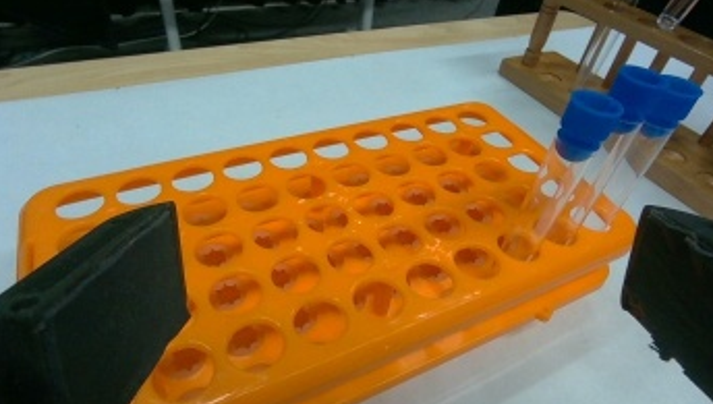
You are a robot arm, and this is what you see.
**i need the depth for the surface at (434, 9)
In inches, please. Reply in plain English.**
Measured from the camera, the surface at (434, 9) is 92.0 in away.

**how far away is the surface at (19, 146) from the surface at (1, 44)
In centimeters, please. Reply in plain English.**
The segment joining the surface at (1, 44) and the surface at (19, 146) has a length of 181.3 cm.

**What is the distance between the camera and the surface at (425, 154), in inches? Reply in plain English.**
Measured from the camera, the surface at (425, 154) is 9.3 in away.

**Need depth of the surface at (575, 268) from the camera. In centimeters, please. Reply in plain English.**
Seen from the camera, the surface at (575, 268) lies at a depth of 18.6 cm.

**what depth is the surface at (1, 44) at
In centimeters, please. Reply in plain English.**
Seen from the camera, the surface at (1, 44) lies at a depth of 163.7 cm.

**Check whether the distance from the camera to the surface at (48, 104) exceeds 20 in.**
Nope

